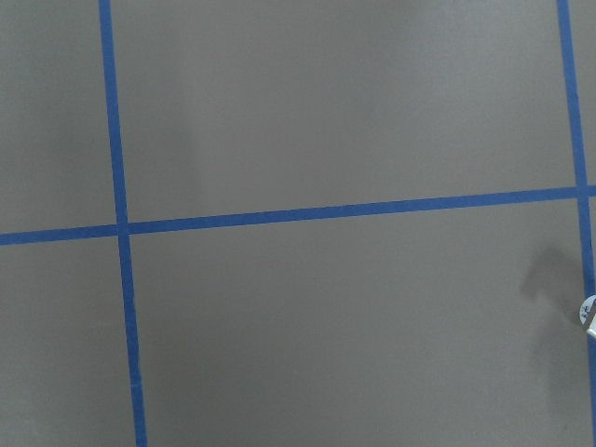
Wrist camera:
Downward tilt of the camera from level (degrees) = 89 degrees
